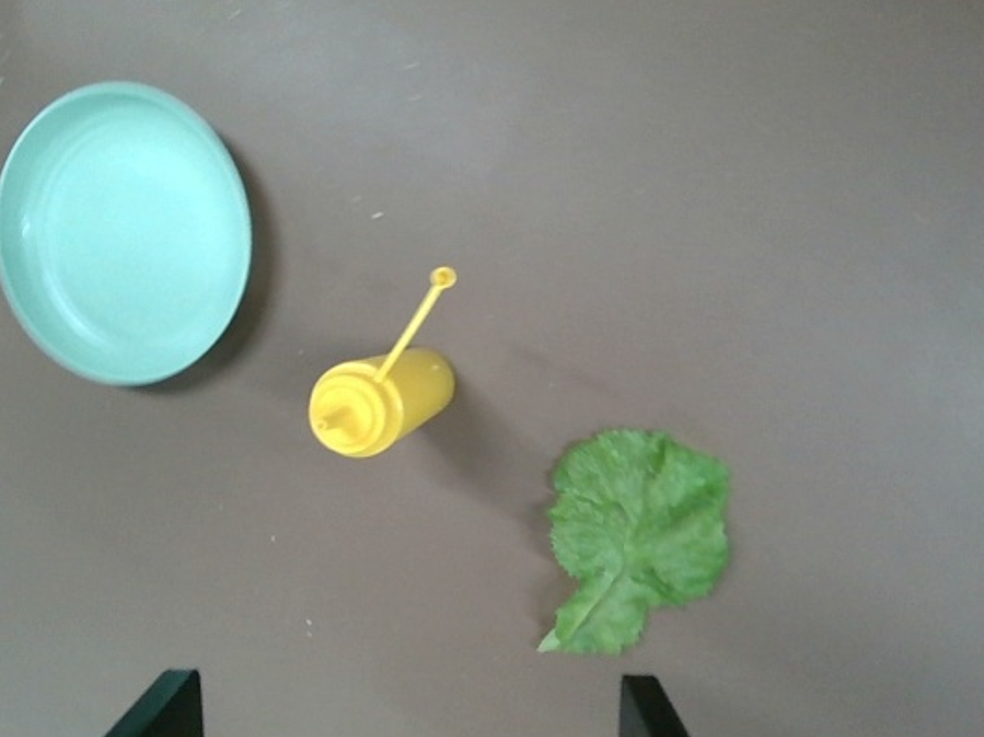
In a swap of the bottle at pixel (379, 400) and the lettuce leaf at pixel (635, 530), is the lettuce leaf at pixel (635, 530)'s trip across the image toward the right or left?
left
If crop_x is updated from the lettuce leaf at pixel (635, 530)'s center x to the bottle at pixel (379, 400)'s center x, does the crop move toward the right or left?
left
